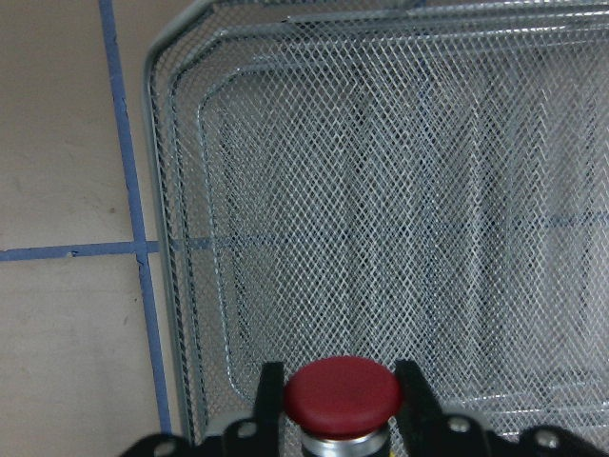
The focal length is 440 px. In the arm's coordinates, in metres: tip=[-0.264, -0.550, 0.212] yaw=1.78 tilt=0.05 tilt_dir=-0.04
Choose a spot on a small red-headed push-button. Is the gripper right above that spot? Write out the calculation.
Small red-headed push-button: pixel (342, 396)
Where the gripper would land: (340, 390)
Error right in the picture ≈ 0.000 m
Error up in the picture ≈ 0.012 m
Picture right, in the arm's axes = (cos(yaw), sin(yaw)) = (cos(1.78), sin(1.78)) = (-0.208, 0.978)
Picture up, in the arm's axes = (-sin(yaw), cos(yaw)) = (-0.978, -0.208)
Move = error right · picture right + error up · picture up = 0.000 · (-0.208, 0.978) + 0.012 · (-0.978, -0.208) = (-0.012, -0.002) m
New position = tip + move = (-0.264, -0.550) + (-0.012, -0.002) = (-0.276, -0.552) m
Length of the move = √((-0.012)² + (-0.002)²) = 0.012 m
Lined up (within 0.02 m)? 0.012 < 0.02, so yes
